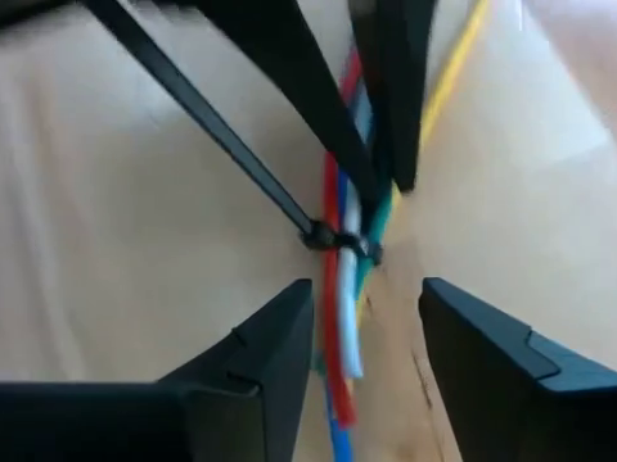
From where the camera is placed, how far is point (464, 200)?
11.9 centimetres

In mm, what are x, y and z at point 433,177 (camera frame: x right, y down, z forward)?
(38, -16, 122)

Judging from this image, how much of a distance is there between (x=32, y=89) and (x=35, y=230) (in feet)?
0.159

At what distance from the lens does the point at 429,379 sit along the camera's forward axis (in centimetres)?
10.9

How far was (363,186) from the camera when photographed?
104 millimetres

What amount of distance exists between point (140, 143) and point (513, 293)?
11.9 cm

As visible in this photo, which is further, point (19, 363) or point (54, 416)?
point (19, 363)

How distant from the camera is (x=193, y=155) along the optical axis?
131 millimetres

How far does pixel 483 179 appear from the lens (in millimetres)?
120

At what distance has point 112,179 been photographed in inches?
5.13

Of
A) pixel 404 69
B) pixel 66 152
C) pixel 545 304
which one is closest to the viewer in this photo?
pixel 404 69

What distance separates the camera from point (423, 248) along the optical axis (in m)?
0.117

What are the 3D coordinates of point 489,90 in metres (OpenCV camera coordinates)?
(0.058, -0.045, 0.129)

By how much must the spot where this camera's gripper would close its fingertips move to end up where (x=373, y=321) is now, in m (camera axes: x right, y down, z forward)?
(-0.002, 0.006, 0.005)

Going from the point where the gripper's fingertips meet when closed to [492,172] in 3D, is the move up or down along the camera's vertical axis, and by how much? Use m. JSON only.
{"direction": "up", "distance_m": 0.036}

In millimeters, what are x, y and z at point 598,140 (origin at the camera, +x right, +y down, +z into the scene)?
(90, -28, 121)

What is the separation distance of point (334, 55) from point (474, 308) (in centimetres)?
10.2

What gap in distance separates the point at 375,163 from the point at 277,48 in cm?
3.9

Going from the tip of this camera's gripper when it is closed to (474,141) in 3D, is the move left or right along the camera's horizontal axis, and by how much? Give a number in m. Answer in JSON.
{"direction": "right", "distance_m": 0.032}

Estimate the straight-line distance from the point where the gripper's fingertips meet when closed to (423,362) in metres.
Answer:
0.021

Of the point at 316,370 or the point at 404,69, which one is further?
the point at 316,370

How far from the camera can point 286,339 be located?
0.234 ft

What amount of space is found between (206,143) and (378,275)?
0.219ft

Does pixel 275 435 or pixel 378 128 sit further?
pixel 378 128

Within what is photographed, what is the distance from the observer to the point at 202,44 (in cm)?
14.7

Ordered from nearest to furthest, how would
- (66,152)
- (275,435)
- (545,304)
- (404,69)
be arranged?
(275,435)
(404,69)
(545,304)
(66,152)

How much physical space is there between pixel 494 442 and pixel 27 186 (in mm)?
141
